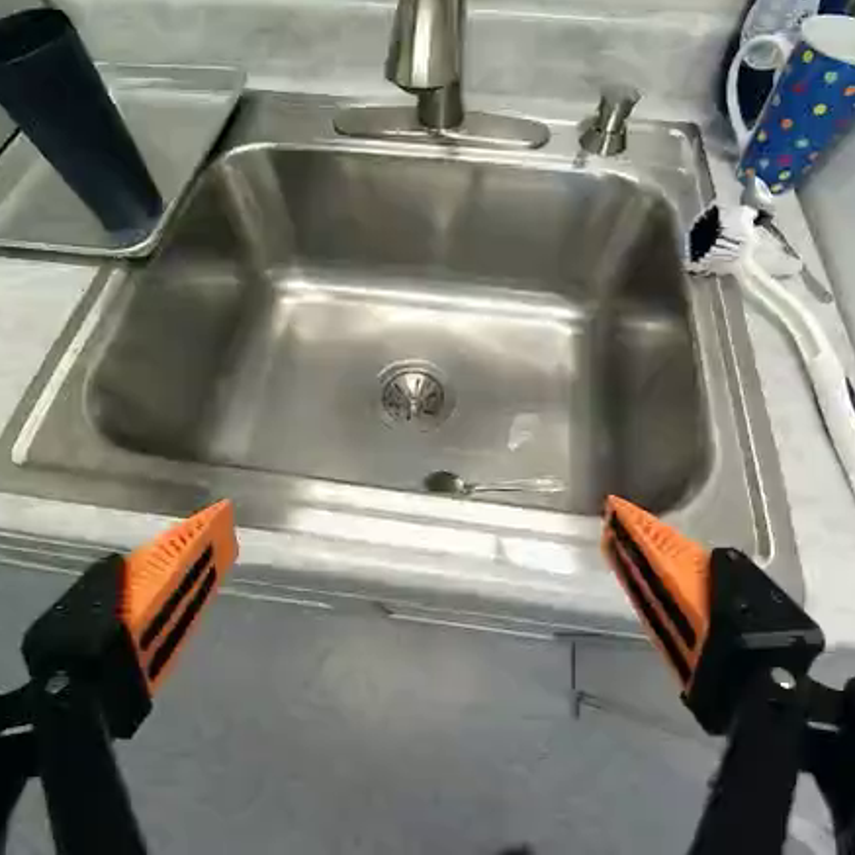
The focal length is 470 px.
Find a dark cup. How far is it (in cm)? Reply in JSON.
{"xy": [30, 57], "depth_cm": 34.2}
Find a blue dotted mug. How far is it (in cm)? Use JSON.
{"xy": [842, 57], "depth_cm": 38.4}
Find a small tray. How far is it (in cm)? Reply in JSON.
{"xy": [177, 106], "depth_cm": 59.7}
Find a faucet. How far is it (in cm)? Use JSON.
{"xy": [429, 18], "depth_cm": 30.9}
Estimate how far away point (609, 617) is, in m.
0.329
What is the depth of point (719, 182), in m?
0.524
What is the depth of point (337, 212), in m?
0.625
